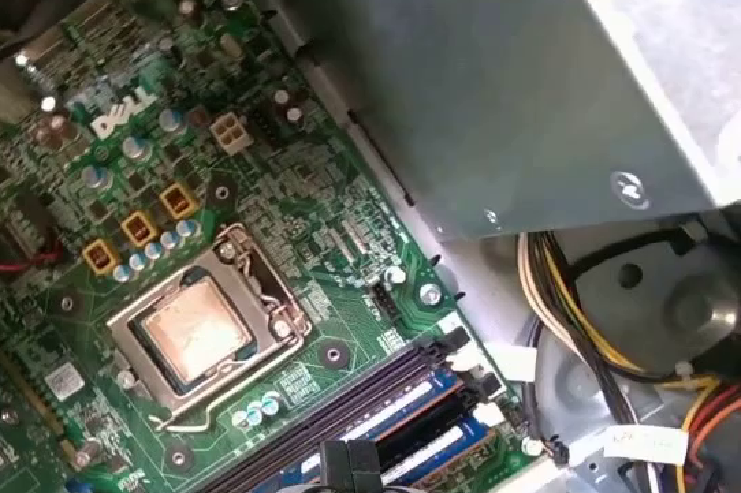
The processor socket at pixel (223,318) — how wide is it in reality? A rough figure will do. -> about 67 mm
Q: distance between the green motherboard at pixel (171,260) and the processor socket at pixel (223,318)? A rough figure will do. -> about 30 mm
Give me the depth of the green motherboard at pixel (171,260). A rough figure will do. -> about 206 mm
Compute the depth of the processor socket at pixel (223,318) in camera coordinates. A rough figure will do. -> about 205 mm
